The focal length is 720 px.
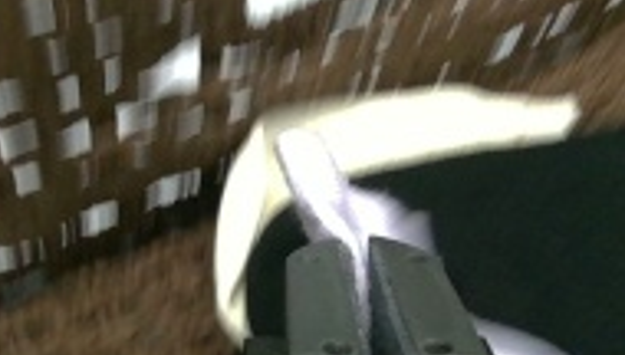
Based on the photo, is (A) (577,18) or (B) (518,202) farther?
(A) (577,18)

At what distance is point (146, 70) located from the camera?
0.169 metres

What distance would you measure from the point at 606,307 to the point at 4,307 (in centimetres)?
16.0

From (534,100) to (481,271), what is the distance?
88mm

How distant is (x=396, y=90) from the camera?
8.88 inches

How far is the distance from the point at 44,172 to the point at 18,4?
0.047m

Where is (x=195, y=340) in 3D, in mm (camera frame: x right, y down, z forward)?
(-32, 45, 192)

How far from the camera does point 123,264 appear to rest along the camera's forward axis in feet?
0.667

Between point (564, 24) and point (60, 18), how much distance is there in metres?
0.175

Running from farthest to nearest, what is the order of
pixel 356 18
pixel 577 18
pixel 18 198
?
pixel 577 18, pixel 356 18, pixel 18 198

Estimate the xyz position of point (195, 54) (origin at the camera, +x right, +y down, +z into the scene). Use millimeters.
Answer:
(-28, -29, 173)

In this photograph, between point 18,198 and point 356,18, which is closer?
point 18,198

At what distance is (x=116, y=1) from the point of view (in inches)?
5.99

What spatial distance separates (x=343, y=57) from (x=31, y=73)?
0.085m

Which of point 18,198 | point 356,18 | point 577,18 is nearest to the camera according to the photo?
point 18,198

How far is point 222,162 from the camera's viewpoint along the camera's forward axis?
0.670 ft

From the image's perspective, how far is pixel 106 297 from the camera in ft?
0.647

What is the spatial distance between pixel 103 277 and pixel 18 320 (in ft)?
0.085

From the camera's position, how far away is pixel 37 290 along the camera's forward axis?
0.197m

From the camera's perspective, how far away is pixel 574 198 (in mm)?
192

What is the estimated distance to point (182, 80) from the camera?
17.6cm

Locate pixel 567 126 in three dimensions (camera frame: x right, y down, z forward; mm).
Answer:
(72, -14, 209)

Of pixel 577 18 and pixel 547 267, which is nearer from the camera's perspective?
pixel 547 267
